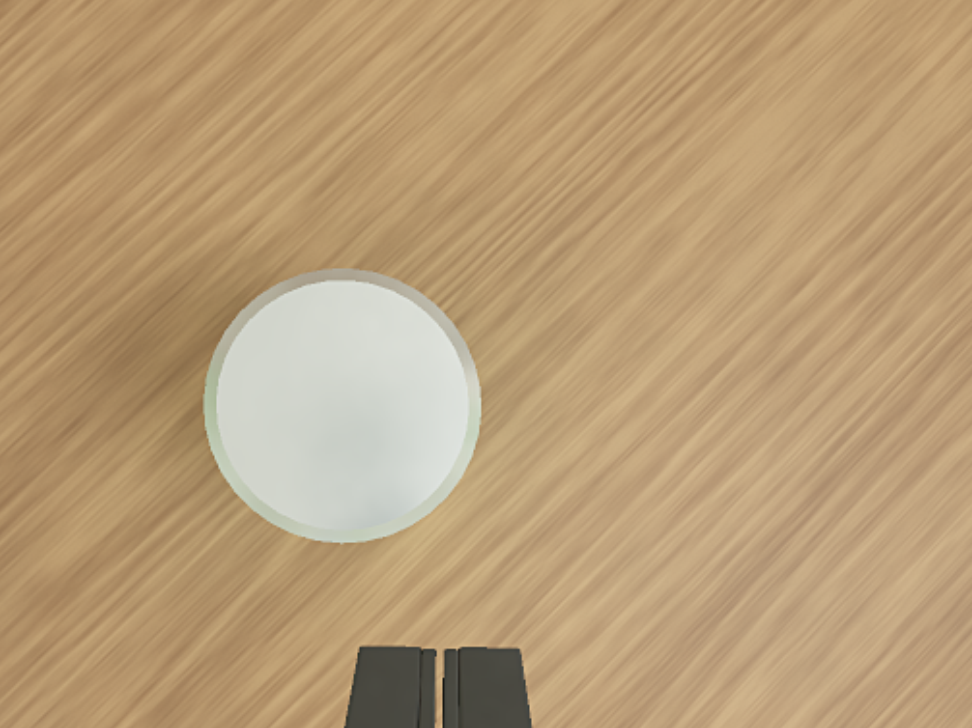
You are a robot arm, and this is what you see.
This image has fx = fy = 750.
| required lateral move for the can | Left |
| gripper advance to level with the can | 10 cm |
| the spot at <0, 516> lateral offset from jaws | Left: 17 cm |
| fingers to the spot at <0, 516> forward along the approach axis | 16 cm |
